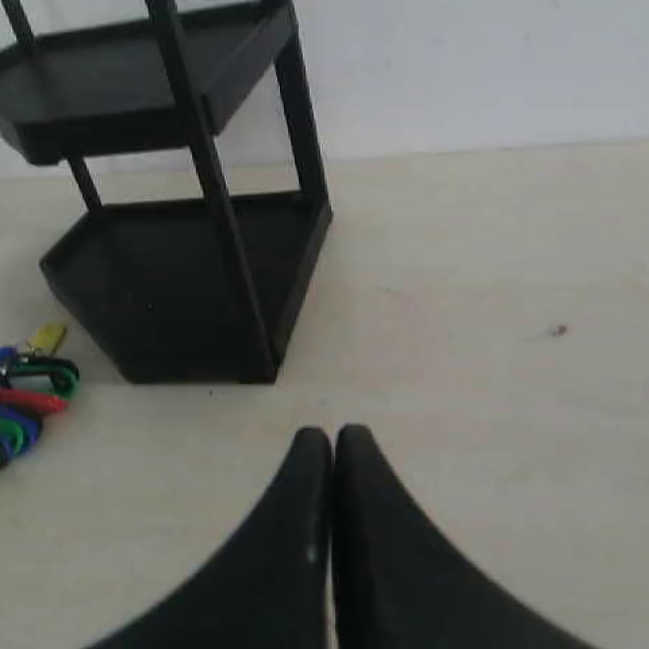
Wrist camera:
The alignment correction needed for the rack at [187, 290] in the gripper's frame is 110 mm to the left and 102 mm down.
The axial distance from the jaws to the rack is 382 mm.
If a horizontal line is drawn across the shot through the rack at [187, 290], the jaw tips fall below it.
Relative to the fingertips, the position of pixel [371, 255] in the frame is higher.
